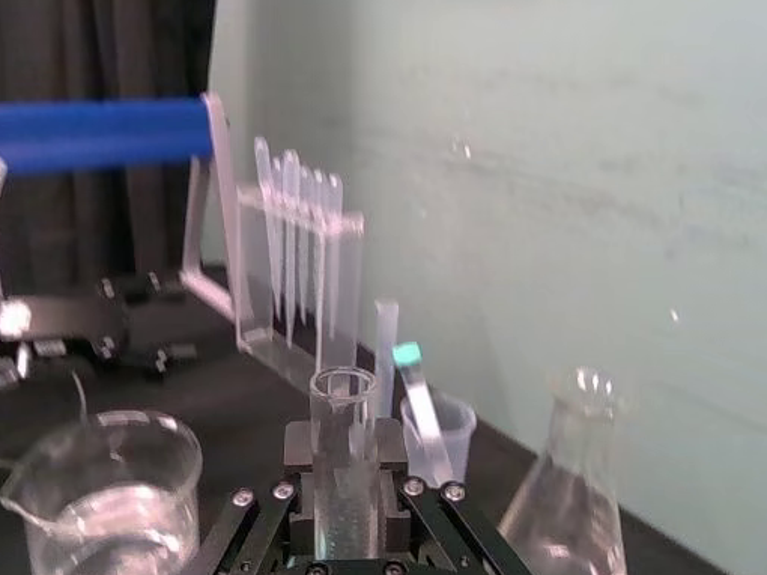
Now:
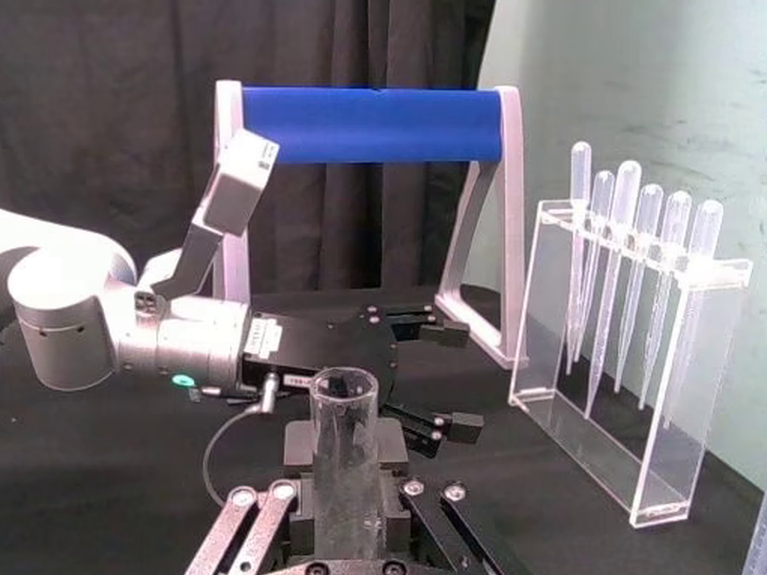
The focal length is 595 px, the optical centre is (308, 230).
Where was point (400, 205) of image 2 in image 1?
[145, 200]
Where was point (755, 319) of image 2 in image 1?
[419, 259]
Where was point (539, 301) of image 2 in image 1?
[252, 265]
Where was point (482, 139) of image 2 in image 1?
[196, 140]
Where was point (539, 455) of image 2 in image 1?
[258, 378]
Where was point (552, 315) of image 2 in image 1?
[262, 274]
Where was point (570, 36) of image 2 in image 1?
[279, 44]
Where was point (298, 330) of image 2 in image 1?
[44, 307]
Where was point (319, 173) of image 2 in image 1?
[66, 181]
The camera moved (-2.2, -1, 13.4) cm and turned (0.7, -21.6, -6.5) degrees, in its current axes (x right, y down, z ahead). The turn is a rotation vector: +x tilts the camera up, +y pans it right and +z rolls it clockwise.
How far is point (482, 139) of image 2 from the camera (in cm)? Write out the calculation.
In image 1: (196, 140)
Lens distortion: small
Without the rotation = (196, 140) rotated by (-0.7, 21.6, 6.5) degrees = (433, 148)
Shift in x = 433 - 482 = -49 px
Pixels from centre = 433 - 308 = 125 px
Depth = (focal length * move right - pixels from centre * move ahead) / shift = (595 * (-2.2) - 125 * 13.4) / (-49) = (-1309 - 1675) / (-49) = -2984 / (-49) = 60.9 cm
